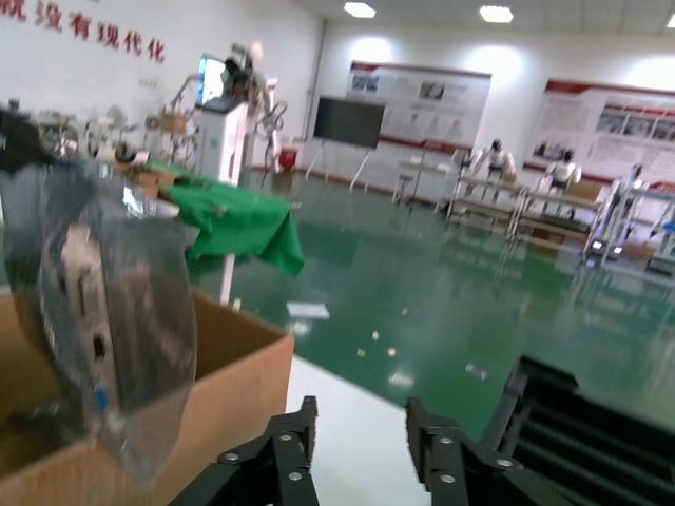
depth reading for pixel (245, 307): 2.52 meters
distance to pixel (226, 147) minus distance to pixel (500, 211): -3.62 meters
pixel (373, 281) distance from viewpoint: 3.46 meters
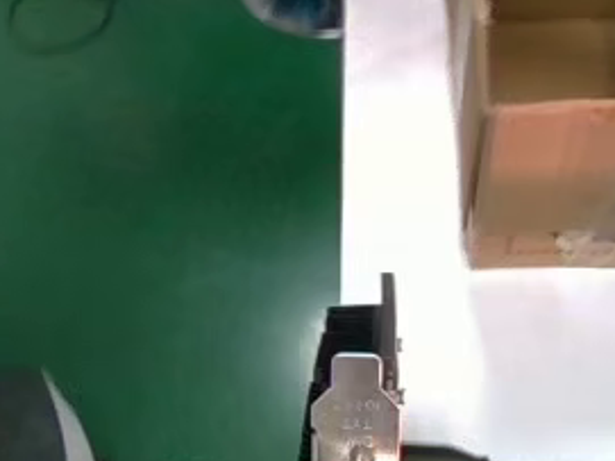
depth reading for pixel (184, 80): 1.68 meters
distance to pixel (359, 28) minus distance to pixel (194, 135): -0.86 meters
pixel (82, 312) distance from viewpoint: 1.42 meters
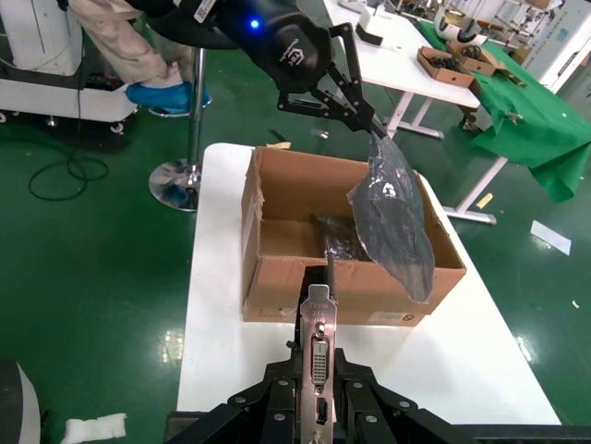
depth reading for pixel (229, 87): 2.61 meters
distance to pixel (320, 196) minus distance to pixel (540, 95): -1.13 meters
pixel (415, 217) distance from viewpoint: 0.37 meters
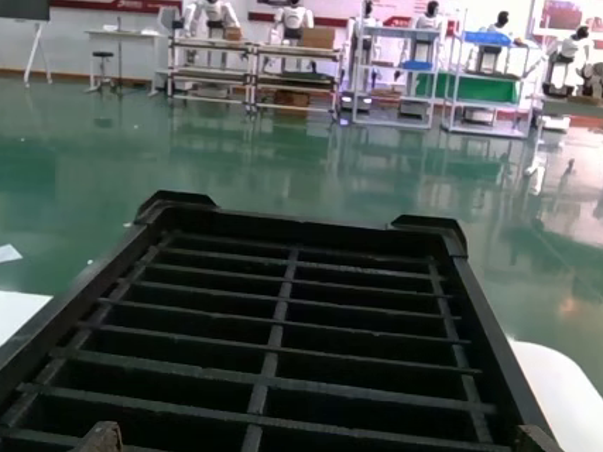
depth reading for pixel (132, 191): 3.65 meters
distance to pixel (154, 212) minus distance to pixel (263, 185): -3.46 meters
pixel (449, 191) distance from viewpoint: 4.35 meters
